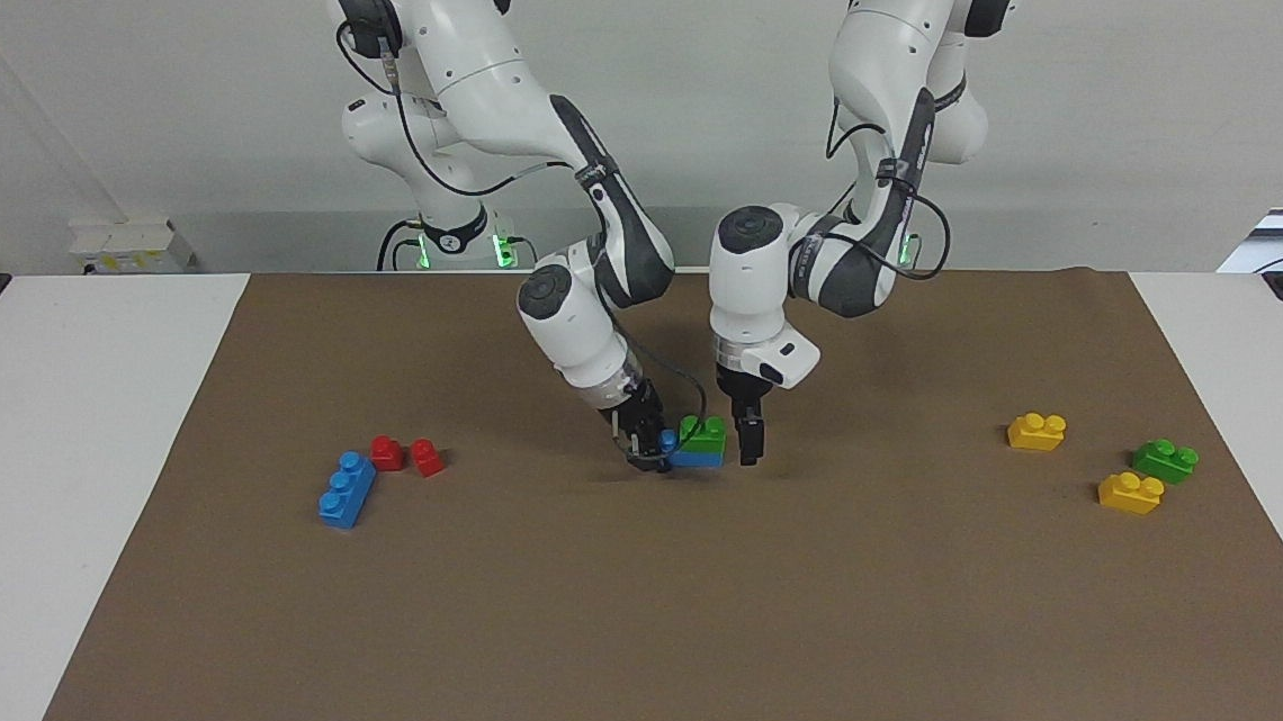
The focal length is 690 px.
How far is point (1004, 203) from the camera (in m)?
1.950
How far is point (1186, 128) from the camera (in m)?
1.783
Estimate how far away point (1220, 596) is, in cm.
91.2
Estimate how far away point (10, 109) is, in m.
1.582
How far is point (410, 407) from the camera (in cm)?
105.8
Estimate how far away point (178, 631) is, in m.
0.859
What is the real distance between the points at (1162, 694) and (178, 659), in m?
1.194
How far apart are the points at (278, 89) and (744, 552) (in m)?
1.514
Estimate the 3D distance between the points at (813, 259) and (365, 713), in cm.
73.3
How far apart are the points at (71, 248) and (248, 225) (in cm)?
47.1
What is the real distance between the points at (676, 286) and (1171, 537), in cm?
83.4
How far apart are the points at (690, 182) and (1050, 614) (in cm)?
137.0
